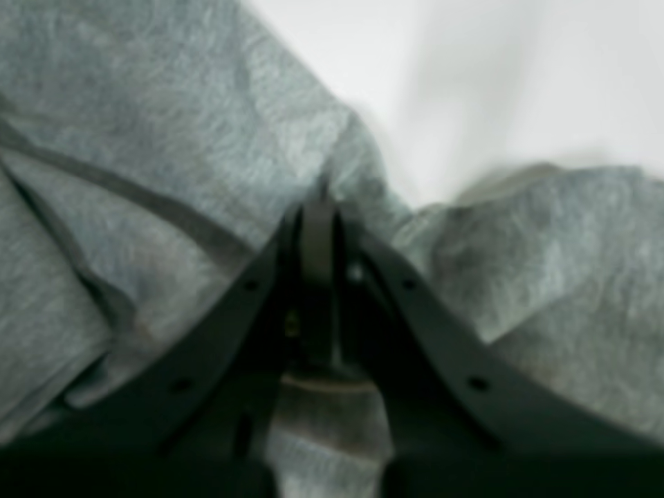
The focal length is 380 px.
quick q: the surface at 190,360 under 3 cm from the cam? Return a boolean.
false
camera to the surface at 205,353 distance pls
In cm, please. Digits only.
6.4
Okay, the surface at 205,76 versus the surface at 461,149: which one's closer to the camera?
surface at 205,76
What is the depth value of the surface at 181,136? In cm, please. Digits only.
13.0
